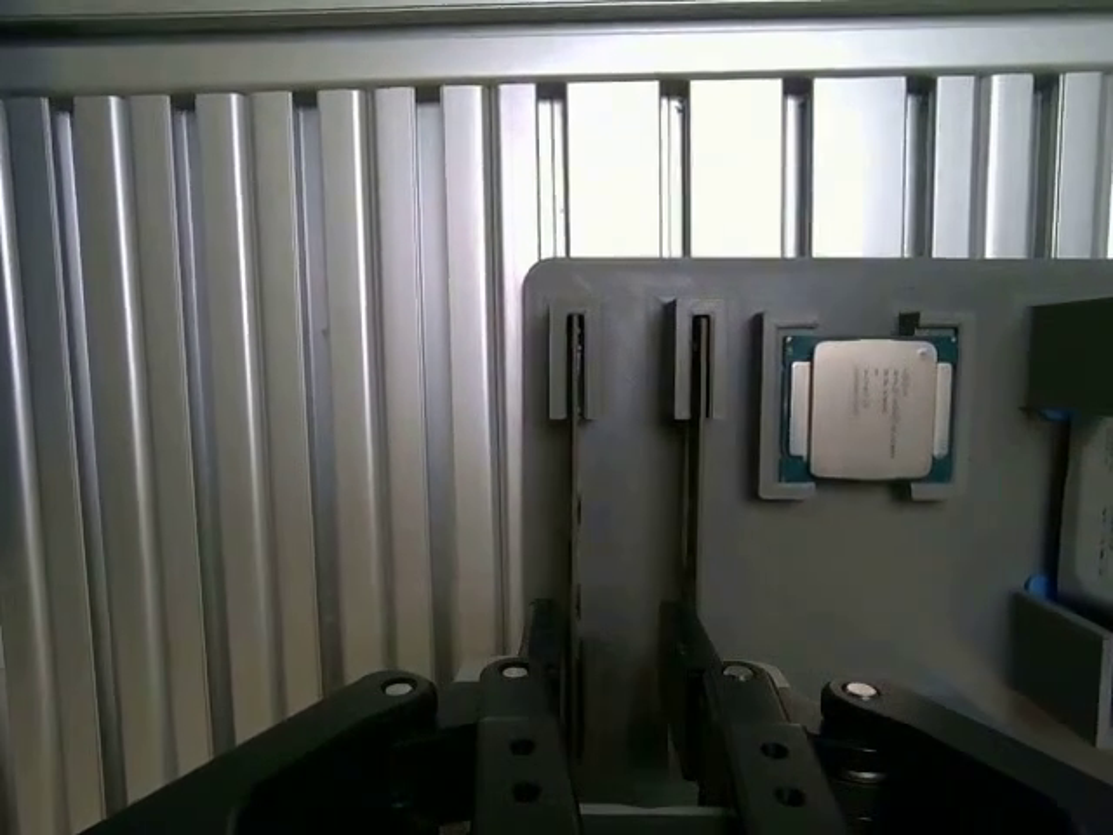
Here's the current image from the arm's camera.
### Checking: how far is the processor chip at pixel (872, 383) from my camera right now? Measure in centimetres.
Relative to the camera, the processor chip at pixel (872, 383) sits at a depth of 20.5 centimetres.

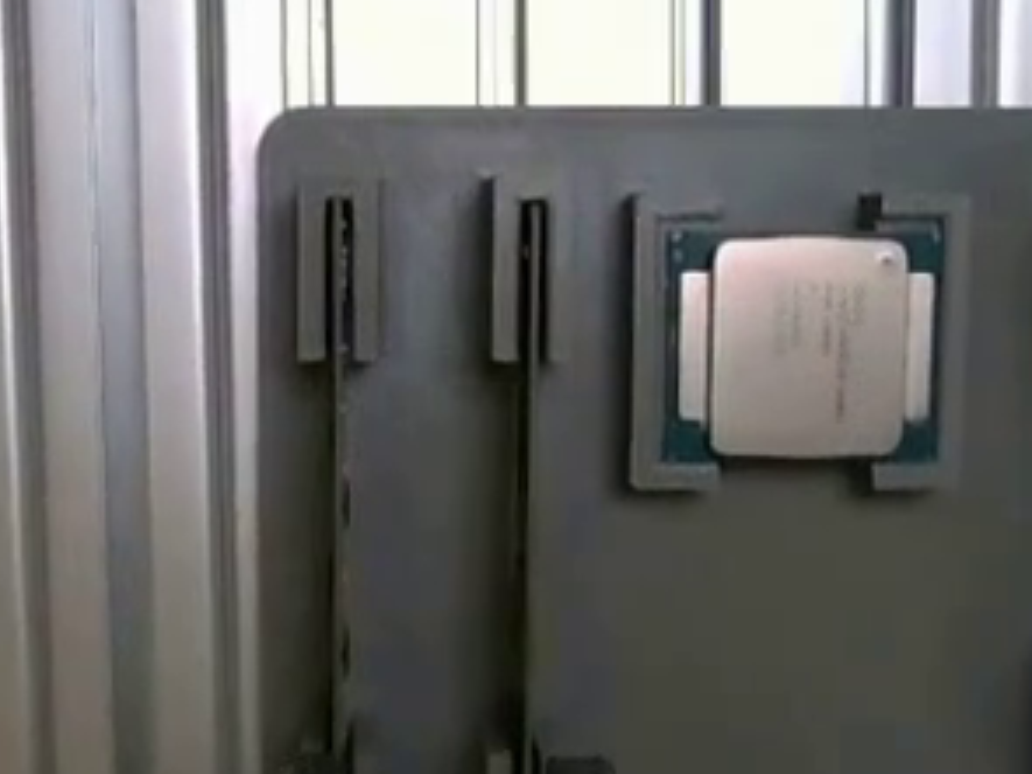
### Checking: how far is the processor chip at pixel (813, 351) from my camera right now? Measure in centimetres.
Relative to the camera, the processor chip at pixel (813, 351) sits at a depth of 26.3 centimetres.

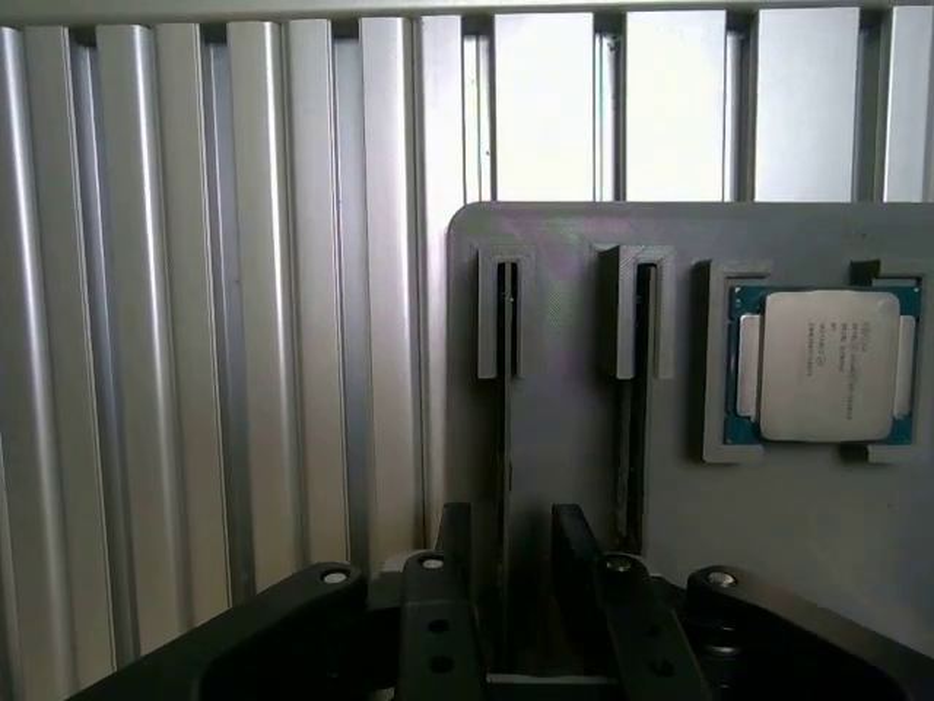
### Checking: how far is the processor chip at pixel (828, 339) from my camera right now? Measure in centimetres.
Relative to the camera, the processor chip at pixel (828, 339) sits at a depth of 15.7 centimetres.

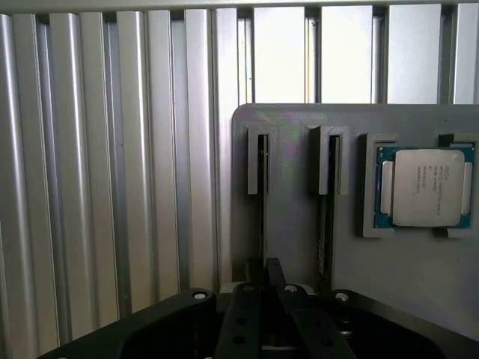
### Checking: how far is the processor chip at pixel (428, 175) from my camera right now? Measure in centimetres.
Relative to the camera, the processor chip at pixel (428, 175) sits at a depth of 15.6 centimetres.

